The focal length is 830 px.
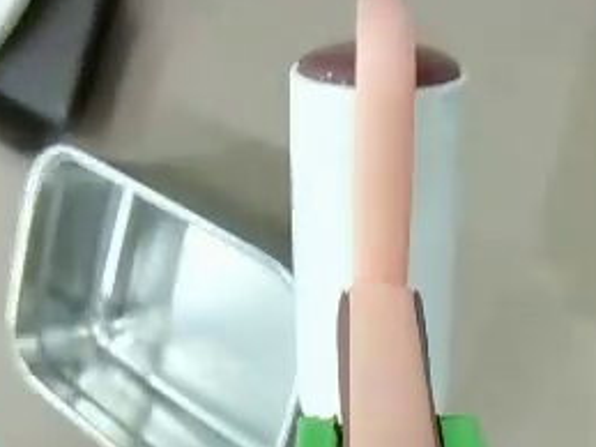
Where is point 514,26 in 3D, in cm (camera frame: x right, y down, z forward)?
(8.3, -7.8, 31.4)

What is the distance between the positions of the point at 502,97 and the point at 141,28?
0.699 ft

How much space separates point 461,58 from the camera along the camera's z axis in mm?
329

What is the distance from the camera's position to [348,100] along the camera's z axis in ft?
0.622

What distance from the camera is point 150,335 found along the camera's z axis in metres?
0.447

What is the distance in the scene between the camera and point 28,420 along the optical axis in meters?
0.530

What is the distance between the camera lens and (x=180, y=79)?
424mm

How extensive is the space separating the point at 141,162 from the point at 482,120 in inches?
7.78

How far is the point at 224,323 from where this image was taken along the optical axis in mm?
413

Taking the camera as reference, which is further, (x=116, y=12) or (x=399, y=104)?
(x=116, y=12)

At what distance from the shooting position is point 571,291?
30.5 centimetres

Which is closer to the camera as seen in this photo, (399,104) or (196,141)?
(399,104)

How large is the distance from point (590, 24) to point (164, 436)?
0.908ft

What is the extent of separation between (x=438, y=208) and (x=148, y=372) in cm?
27.9

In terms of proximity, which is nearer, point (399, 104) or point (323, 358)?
point (399, 104)

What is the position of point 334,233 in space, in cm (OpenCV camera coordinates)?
(0.9, 0.2, 20.4)

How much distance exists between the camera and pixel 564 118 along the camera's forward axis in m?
0.303
